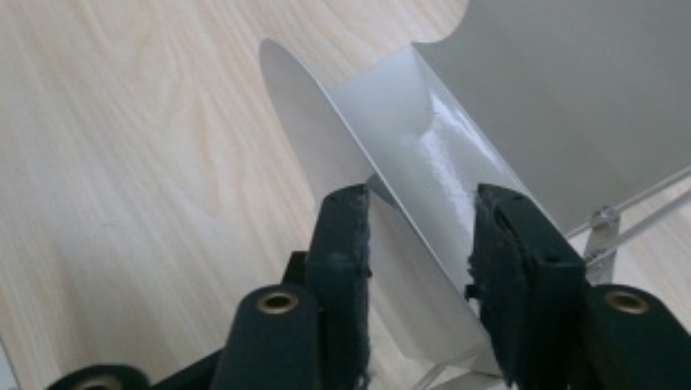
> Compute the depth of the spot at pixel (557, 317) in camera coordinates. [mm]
About 72 millimetres from the camera.
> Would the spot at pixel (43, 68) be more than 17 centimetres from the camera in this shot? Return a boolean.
true
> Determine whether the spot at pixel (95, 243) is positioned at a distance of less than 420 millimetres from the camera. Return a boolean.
true
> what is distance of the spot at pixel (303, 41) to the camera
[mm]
It's 289 millimetres away.
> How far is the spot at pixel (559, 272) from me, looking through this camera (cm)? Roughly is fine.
It's 7 centimetres away.
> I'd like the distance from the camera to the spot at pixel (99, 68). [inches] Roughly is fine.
Depth: 11 inches.
